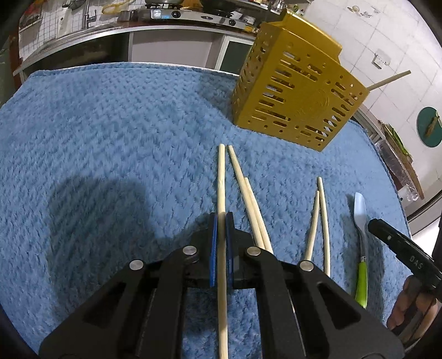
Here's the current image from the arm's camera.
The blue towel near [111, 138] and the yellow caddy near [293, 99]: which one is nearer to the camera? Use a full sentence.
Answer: The blue towel near [111, 138] and the yellow caddy near [293, 99] differ in depth, and the closer of them is the blue towel.
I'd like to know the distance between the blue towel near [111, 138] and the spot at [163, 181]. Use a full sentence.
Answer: Going straight from the blue towel near [111, 138] to the spot at [163, 181] covers 7.4cm.
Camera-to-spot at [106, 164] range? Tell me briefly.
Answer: The camera is separated from the spot at [106, 164] by 12.5cm.
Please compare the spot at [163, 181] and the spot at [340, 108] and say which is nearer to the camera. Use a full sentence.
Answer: Of the two, the spot at [163, 181] and the spot at [340, 108], the one nearest the camera is the spot at [163, 181].
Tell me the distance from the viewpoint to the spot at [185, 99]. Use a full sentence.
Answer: The distance from the camera to the spot at [185, 99] is 20.6cm.
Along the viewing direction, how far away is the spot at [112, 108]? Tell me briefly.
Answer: From the lens, the spot at [112, 108] is about 16.3cm away.
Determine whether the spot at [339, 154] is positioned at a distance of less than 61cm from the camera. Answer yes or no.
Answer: yes
